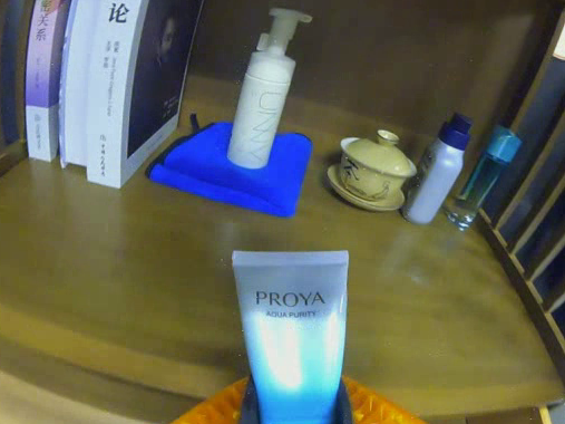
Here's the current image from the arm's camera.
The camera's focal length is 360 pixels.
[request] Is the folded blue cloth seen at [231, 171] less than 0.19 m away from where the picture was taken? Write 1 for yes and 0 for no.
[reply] 0
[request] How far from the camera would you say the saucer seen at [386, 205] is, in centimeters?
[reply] Estimated at 36.1 cm.
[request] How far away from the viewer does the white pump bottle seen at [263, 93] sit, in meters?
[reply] I'd say 0.309 m.
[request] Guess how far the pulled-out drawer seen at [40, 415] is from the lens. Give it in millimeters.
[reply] The camera is 201 mm from the pulled-out drawer seen at [40, 415].
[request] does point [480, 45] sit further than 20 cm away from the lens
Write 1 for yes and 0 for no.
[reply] 1
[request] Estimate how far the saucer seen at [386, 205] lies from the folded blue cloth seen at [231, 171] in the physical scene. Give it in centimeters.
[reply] approx 15.9 cm
